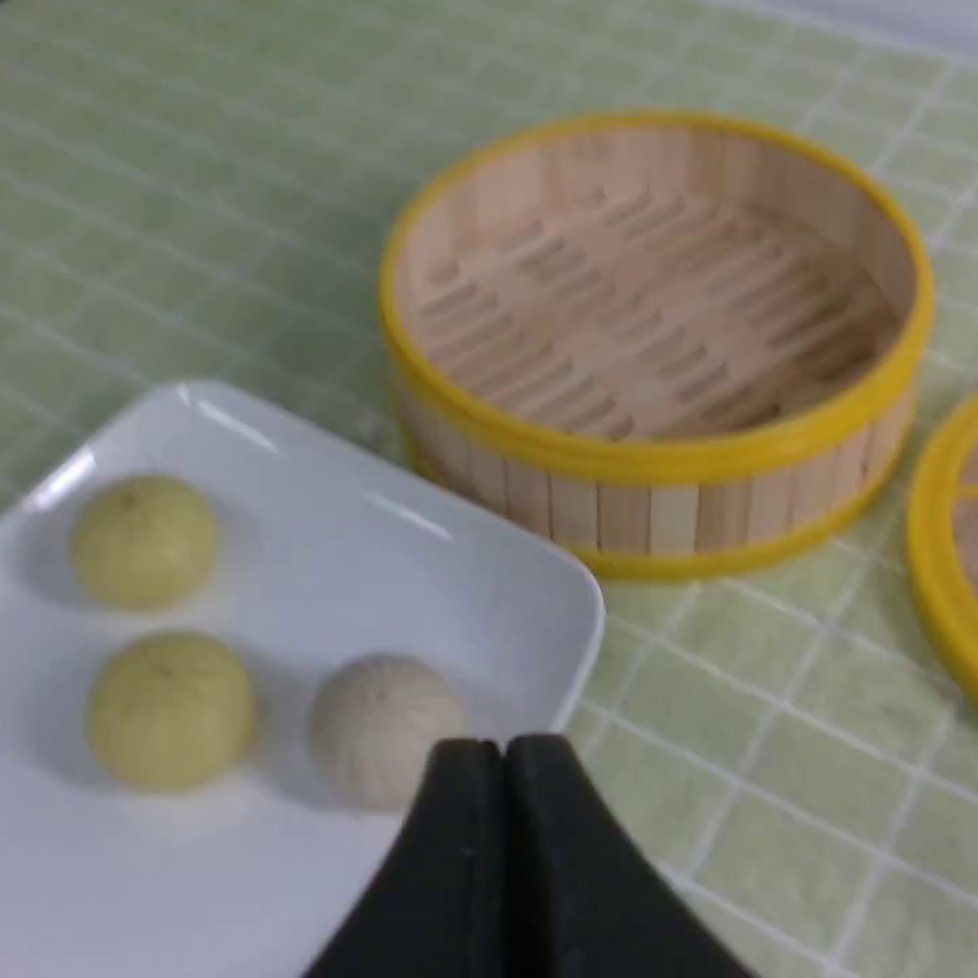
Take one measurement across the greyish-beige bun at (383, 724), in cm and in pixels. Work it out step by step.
Real size: about 5.1 cm
Edge pixels: (330, 784), (434, 670)
Apparent size = sqrt((434 - 330)^2 + (784 - 670)^2) = 154 px
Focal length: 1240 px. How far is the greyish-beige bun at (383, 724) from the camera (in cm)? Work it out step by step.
Distance from the camera = focal length * real size / apparent size = 1240 * 5.1 / 154 = 41.1 cm
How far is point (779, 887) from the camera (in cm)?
39.2
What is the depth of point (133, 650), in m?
0.43
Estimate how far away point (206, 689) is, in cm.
42.1
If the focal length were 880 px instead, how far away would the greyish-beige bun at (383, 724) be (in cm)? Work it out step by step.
Distance from the camera = focal length * real size / apparent size = 880 * 5.1 / 154 = 29.1 cm
